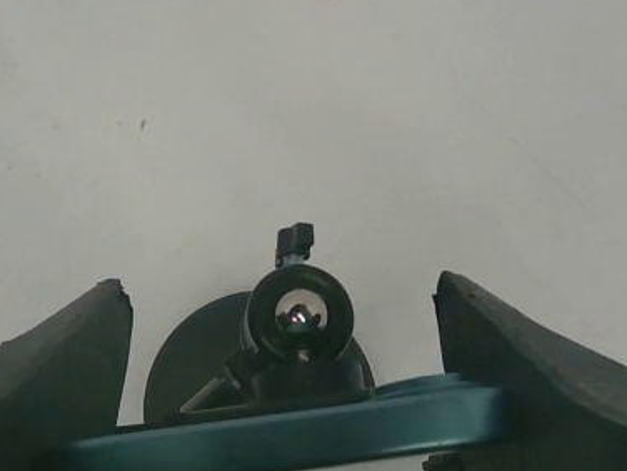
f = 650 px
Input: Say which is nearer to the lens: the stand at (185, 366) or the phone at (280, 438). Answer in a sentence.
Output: For the stand at (185, 366) versus the phone at (280, 438), closer to the camera is the phone.
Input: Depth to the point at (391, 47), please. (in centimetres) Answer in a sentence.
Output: The distance between the lens and the point at (391, 47) is 42.0 centimetres.
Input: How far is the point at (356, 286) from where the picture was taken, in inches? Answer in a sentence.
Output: The point at (356, 286) has a depth from the camera of 13.9 inches.
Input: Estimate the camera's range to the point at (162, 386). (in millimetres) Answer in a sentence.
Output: The range from the camera to the point at (162, 386) is 311 millimetres.
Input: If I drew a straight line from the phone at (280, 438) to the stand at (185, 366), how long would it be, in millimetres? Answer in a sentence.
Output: A string stretched from the phone at (280, 438) to the stand at (185, 366) would measure 236 millimetres.
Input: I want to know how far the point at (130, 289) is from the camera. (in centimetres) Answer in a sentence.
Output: Along the camera's viewing axis, the point at (130, 289) is 33.9 centimetres out.
